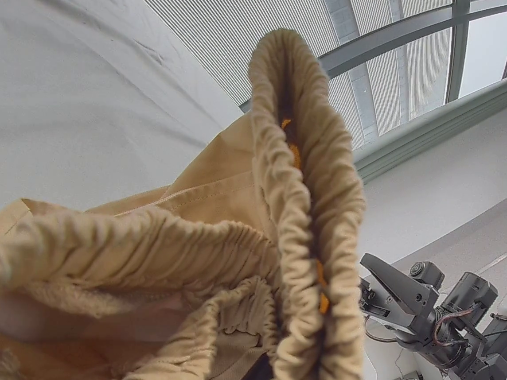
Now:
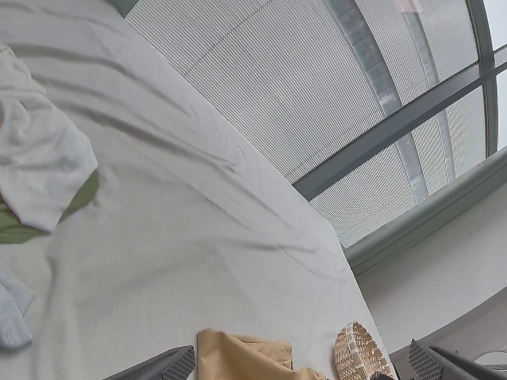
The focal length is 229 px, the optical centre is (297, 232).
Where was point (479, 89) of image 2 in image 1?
[447, 32]
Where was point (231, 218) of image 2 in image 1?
[146, 100]
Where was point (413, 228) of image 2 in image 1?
[364, 166]
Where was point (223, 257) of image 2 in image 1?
[124, 134]
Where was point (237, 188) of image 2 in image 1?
[161, 78]
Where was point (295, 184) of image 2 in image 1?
[240, 107]
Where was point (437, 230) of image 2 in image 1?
[387, 172]
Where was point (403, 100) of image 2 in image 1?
[361, 30]
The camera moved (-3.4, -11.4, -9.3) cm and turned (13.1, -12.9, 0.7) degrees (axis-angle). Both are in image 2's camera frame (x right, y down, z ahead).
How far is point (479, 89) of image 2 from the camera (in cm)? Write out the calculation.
In image 1: (447, 32)
Lens distortion: too large to triangulate
Depth ≈ 120.7 cm
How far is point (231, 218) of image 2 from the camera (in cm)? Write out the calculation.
In image 1: (146, 100)
Lens distortion: too large to triangulate
Depth ≈ 52.1 cm
